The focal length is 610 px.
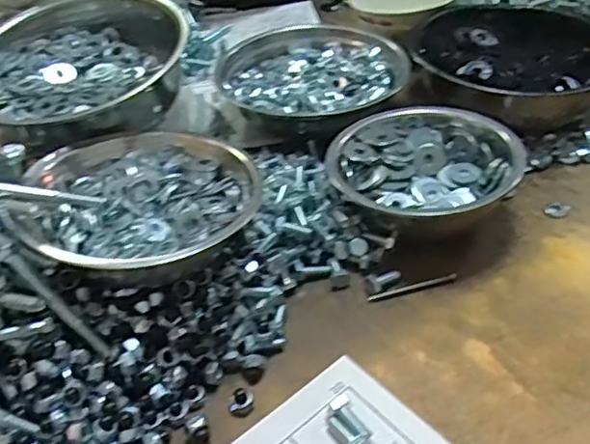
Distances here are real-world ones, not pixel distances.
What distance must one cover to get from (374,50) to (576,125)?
257 millimetres

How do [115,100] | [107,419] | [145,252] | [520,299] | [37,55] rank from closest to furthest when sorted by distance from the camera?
[107,419] < [145,252] < [520,299] < [115,100] < [37,55]

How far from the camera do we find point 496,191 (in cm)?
54.8

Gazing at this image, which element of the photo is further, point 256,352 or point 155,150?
point 155,150

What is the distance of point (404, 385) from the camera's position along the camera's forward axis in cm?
45.7

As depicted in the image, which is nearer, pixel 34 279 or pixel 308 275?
pixel 34 279

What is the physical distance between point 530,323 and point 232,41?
0.626 metres

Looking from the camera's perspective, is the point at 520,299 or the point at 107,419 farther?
the point at 520,299

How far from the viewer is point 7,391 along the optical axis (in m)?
0.437

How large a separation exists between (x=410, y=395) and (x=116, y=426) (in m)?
0.209

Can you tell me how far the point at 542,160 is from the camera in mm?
656

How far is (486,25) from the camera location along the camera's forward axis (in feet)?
2.555

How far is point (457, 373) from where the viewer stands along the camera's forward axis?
0.465 metres

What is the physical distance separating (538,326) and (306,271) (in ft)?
0.642

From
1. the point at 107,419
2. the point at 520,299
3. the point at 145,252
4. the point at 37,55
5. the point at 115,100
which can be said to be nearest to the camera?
the point at 107,419

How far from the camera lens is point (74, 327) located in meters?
0.437

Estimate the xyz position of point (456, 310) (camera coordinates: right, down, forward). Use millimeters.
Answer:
(135, 74, 512)

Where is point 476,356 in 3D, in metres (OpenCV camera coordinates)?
(0.141, 0.104, 0.477)

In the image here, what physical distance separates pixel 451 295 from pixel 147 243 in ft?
0.842

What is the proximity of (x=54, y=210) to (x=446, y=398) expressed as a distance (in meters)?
0.328

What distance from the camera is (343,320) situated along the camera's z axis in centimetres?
50.7

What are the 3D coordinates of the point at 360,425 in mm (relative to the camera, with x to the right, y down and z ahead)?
(44, 138, 417)

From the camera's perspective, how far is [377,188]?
22.49 inches
